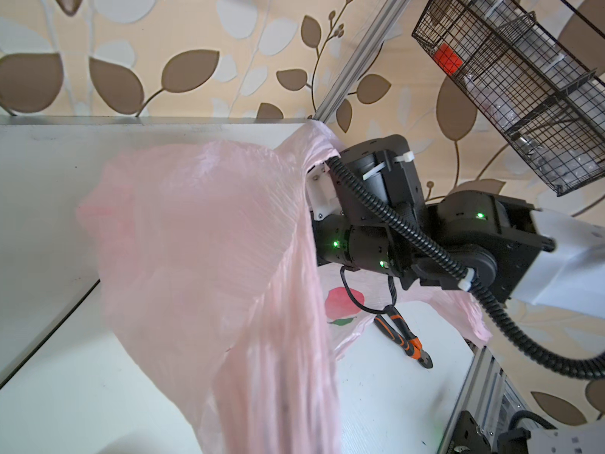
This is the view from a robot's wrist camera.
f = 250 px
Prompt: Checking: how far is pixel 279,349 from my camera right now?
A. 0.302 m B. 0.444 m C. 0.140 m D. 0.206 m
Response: C

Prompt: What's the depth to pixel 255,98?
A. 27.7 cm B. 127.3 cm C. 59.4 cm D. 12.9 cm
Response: C

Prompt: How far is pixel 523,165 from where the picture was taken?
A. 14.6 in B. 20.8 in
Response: B

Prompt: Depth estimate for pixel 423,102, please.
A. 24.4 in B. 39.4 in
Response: A

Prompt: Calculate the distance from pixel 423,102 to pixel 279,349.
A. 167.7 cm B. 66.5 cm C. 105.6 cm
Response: B

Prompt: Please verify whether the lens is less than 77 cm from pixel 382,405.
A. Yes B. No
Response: A

